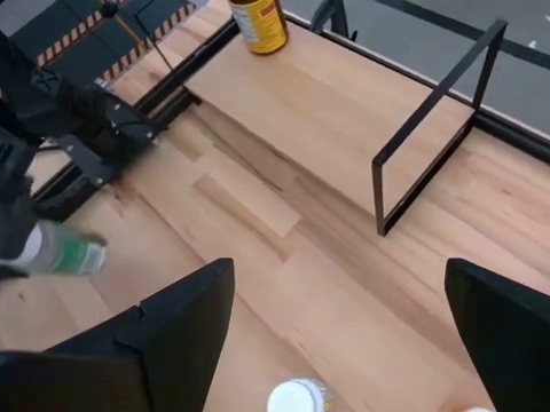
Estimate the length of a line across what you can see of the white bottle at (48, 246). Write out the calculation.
Real size ≈ 5.9 cm
Endpoints: (48, 273), (49, 221)
Size in the image = sqrt((49 - 48)^2 + (273 - 221)^2) = 52 px
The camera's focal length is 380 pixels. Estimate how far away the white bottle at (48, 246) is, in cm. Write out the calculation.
Distance = focal length * real size / size in the image = 380 * 5.9 / 52 = 43.1 cm
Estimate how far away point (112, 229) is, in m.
0.577
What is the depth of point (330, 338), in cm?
44.4
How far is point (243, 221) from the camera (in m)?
0.536
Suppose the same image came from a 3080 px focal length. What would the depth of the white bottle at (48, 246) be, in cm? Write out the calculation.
Distance = focal length * real size / size in the image = 3080 * 5.9 / 52 = 349.5 cm
